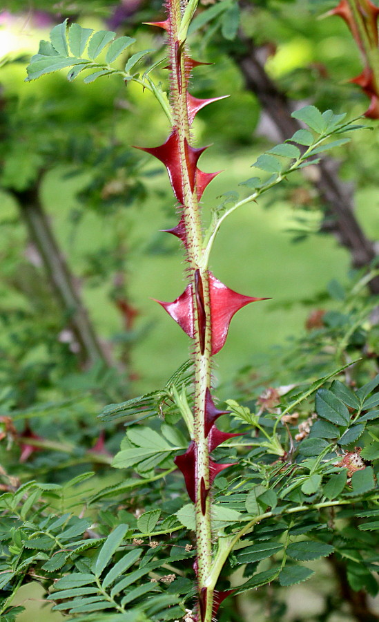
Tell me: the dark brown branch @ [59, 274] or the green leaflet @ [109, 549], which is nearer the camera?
the green leaflet

